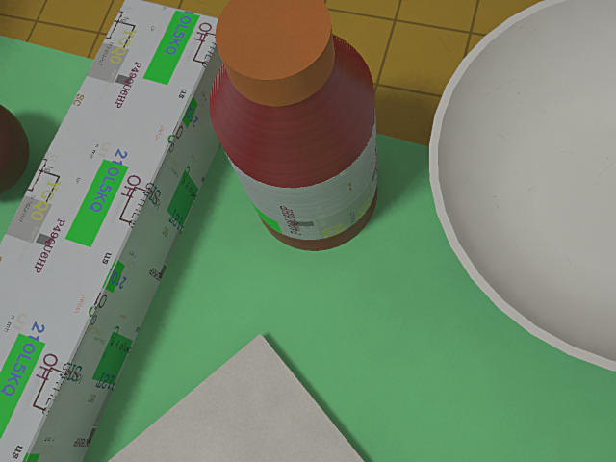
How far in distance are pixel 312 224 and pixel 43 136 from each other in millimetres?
141

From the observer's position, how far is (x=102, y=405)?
24.8 cm

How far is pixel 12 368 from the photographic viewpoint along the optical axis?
21.6 cm

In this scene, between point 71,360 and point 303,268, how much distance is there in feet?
0.30

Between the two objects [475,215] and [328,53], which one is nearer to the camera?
[328,53]

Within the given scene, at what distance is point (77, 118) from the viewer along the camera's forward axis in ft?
0.81

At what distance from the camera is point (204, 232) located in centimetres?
27.0

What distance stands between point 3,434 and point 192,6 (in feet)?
0.67

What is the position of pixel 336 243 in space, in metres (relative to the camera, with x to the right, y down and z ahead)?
(0.011, 0.005, 0.258)

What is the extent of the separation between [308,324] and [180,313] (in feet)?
0.17

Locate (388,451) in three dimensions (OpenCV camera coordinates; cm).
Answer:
(2.9, 7.9, 23.5)

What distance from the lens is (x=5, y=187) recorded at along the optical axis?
27.0 cm

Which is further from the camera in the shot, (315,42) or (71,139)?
(71,139)

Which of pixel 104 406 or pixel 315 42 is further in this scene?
pixel 104 406

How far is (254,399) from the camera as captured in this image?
0.24 m

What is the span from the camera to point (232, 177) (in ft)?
0.91

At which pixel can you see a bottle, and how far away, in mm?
(296, 120), 179 mm

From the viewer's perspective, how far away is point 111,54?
253mm
